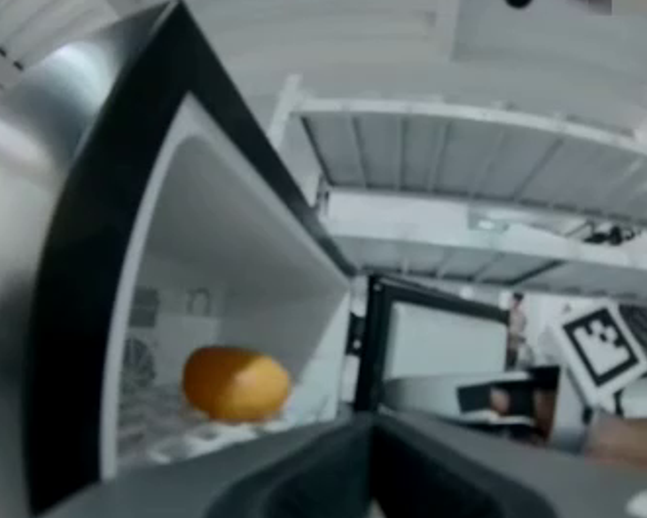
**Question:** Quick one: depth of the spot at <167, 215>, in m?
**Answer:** about 0.191 metres

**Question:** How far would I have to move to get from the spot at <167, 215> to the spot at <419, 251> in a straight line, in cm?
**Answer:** about 84.5 centimetres

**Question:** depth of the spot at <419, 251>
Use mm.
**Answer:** about 926 millimetres

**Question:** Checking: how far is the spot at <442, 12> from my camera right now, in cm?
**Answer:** about 115.4 centimetres

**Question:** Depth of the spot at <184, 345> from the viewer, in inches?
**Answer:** about 15.2 inches

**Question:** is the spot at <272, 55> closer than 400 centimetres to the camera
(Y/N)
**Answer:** Y

